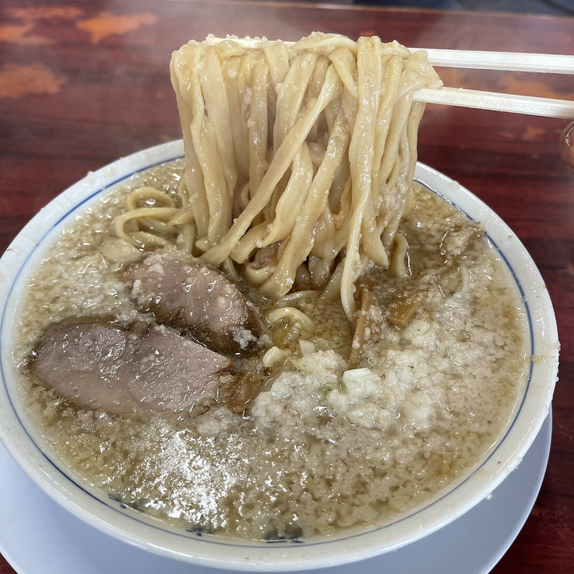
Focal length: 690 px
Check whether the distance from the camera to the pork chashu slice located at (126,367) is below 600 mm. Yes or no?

Yes.

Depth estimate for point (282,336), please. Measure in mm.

271 mm.

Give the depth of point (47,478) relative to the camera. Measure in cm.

21.8 cm.

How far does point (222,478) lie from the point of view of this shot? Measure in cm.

23.1 cm.

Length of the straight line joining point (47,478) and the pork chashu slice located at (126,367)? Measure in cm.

5.1 cm.

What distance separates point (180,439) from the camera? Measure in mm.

239 mm.

